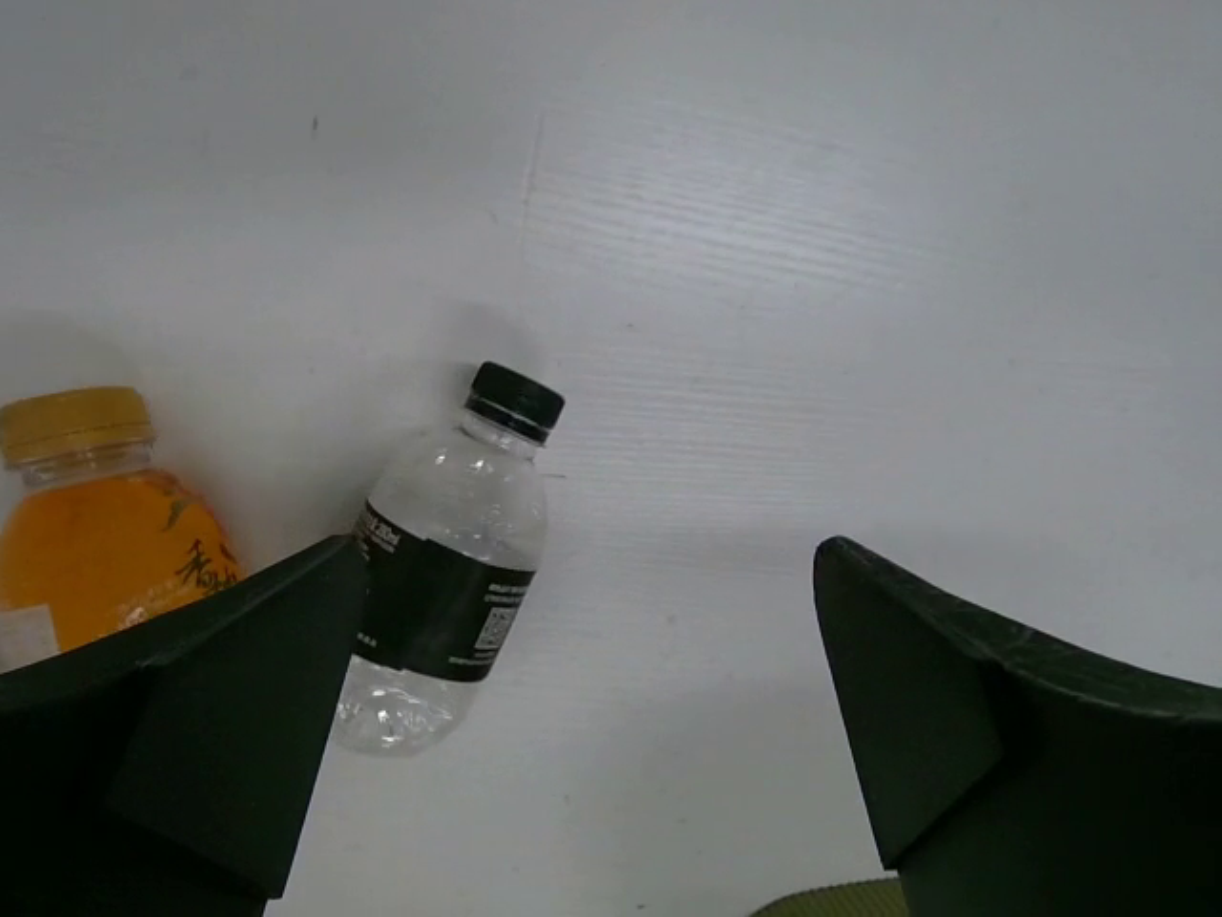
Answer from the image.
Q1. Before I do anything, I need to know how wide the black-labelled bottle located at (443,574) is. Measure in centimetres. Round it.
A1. ~6cm

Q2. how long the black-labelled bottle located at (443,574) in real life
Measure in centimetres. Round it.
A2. ~14cm

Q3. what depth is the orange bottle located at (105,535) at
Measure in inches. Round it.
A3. ~9in

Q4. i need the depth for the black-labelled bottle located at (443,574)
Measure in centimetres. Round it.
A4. ~24cm

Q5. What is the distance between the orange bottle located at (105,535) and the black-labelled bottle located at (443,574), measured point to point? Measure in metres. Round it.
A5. ~0.10m

